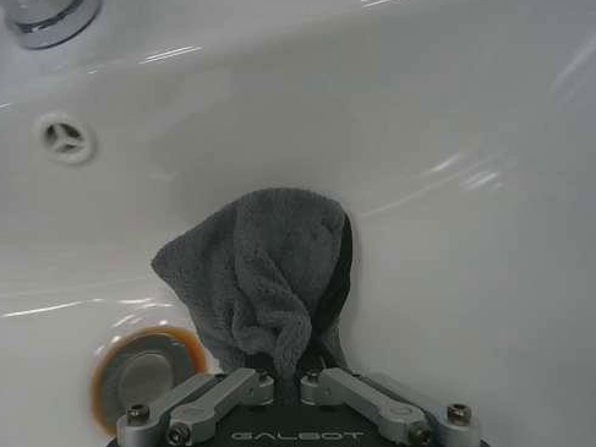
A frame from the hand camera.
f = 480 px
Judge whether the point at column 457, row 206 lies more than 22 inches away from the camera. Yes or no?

no

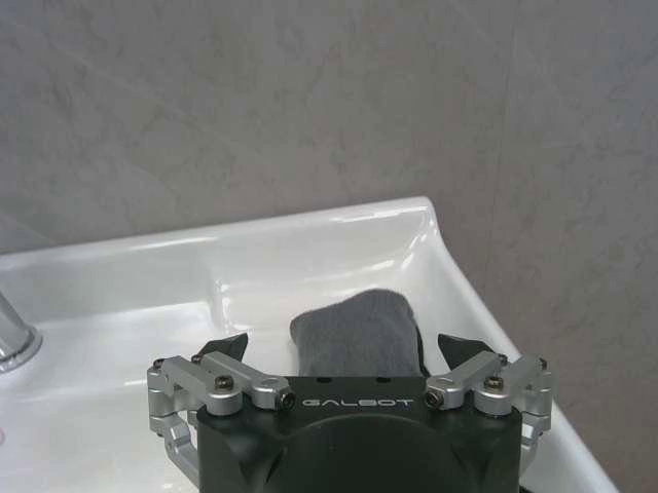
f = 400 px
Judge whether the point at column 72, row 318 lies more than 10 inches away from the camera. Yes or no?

yes

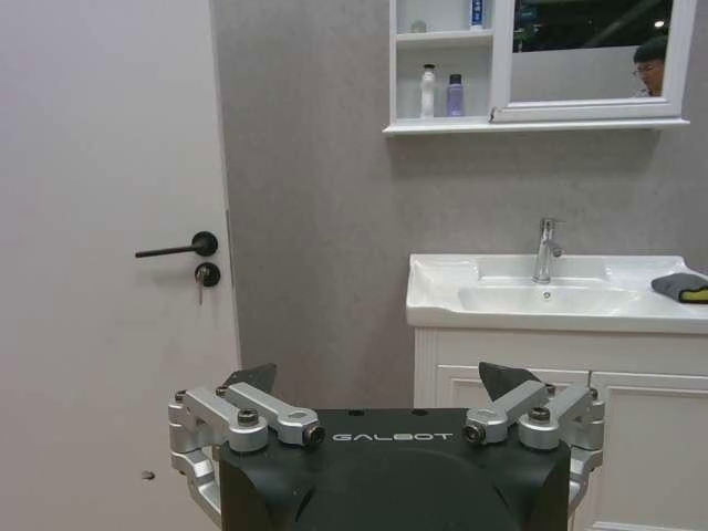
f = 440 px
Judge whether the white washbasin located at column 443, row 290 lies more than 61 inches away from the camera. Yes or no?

no

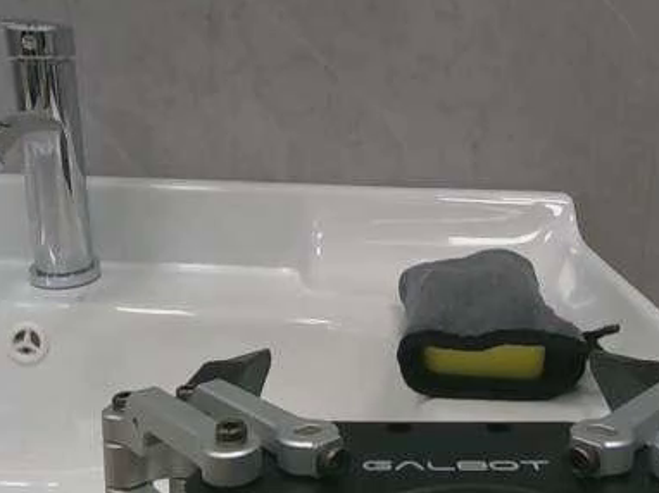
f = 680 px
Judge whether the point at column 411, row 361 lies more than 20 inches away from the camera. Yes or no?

no

